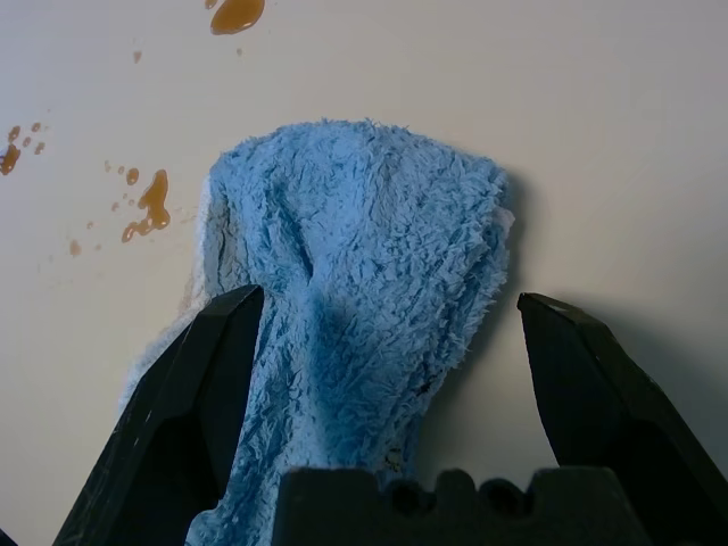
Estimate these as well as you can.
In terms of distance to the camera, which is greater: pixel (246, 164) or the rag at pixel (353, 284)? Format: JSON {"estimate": "pixel (246, 164)"}
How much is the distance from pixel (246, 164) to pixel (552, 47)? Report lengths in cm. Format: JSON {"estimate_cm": 11.5}
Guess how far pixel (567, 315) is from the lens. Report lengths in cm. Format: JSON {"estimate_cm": 10.1}
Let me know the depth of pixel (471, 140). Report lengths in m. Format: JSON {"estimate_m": 0.161}
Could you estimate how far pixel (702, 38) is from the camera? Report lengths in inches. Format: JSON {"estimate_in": 5.2}
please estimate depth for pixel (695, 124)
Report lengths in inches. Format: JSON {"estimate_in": 5.1}
